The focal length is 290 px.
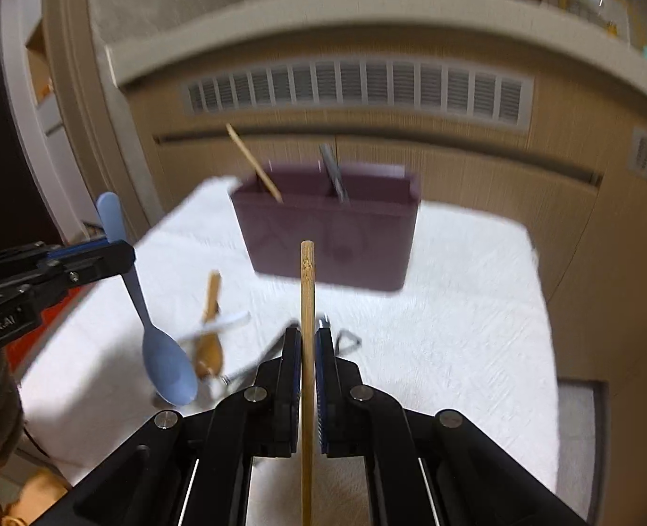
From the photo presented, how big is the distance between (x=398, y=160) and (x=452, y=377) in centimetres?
31.6

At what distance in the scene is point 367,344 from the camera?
0.26m

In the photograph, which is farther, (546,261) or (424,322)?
(546,261)

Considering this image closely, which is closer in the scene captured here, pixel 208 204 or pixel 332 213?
pixel 332 213

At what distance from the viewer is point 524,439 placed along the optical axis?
166mm

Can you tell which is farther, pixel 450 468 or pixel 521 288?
pixel 521 288

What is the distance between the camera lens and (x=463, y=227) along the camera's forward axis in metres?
0.38

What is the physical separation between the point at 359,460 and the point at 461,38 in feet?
1.53

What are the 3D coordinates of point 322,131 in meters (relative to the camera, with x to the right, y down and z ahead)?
(0.000, -0.210, 0.431)

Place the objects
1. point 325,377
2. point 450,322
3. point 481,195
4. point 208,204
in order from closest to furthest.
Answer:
point 325,377 < point 450,322 < point 481,195 < point 208,204

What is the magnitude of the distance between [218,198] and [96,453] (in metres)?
0.45

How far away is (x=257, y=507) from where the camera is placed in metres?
0.15

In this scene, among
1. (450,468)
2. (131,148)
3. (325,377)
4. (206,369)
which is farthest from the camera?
(131,148)

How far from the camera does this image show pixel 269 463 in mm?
181

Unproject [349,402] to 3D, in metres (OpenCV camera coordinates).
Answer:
(0.007, 0.038, 0.073)

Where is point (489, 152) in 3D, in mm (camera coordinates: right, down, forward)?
(245, -159, 353)

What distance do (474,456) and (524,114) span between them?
1.370 ft

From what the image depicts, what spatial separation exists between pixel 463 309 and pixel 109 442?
0.38 meters

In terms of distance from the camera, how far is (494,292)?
29.0 centimetres

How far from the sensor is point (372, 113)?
378 mm

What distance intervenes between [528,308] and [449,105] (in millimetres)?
276

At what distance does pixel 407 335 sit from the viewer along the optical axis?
0.27 m

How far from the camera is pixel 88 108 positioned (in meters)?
0.40
